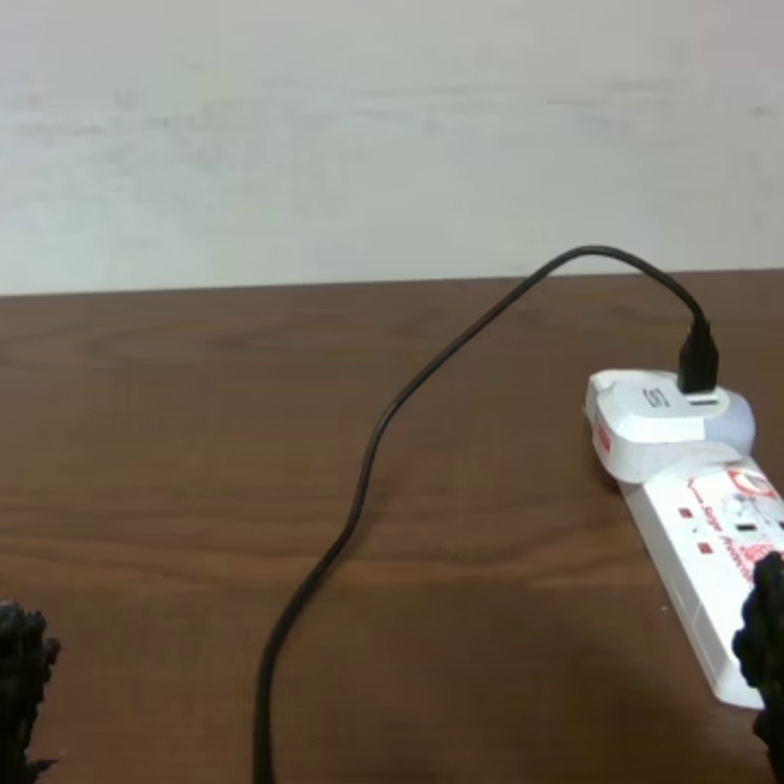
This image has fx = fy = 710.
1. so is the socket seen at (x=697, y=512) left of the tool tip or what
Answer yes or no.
No.
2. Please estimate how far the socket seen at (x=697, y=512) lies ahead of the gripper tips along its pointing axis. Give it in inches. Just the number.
7.6
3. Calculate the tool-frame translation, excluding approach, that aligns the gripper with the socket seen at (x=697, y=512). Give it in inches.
right: 5.8 and down: 4.4
